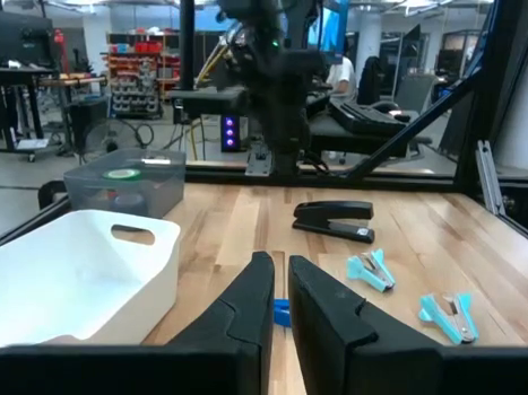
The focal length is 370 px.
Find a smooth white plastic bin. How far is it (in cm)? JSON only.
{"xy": [71, 287], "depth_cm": 38.7}
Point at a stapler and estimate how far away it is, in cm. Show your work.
Location: (316, 213)
Endpoints: (333, 235), (336, 200)
Span in the image = √((336 - 333)² + (235 - 200)²) = 35 px
True span ≈ 5.3 cm
Distance = focal length × true span / span in the image = 370 × 5.3 / 35 = 56.0 cm
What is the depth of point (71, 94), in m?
3.417
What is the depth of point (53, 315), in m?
0.358
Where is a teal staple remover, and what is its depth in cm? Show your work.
Location: (365, 264)
Endpoints: (353, 278), (387, 268)
Span in the image = √((387 - 353)² + (278 - 268)²) = 35 px
True span ≈ 4.2 cm
Distance = focal length × true span / span in the image = 370 × 4.2 / 35 = 44.4 cm
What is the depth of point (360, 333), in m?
0.062
